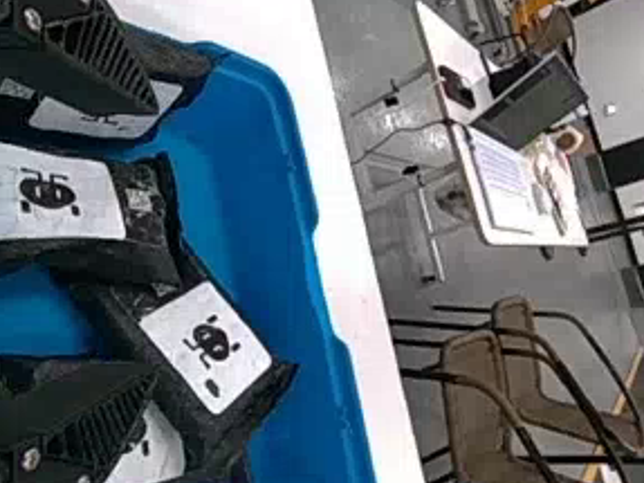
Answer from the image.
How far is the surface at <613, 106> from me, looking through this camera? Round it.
841 cm.
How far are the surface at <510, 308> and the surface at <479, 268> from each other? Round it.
111 cm.
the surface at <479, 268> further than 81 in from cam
Yes.
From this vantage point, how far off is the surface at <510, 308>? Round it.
183 cm.
